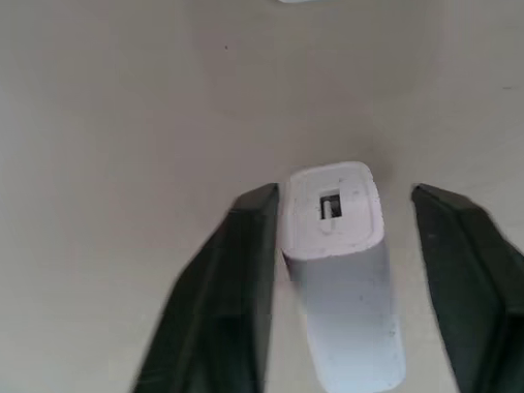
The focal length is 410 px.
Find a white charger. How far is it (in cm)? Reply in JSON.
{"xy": [341, 259], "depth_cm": 8.6}
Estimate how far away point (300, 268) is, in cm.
8.8
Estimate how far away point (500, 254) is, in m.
0.070
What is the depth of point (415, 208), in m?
0.107
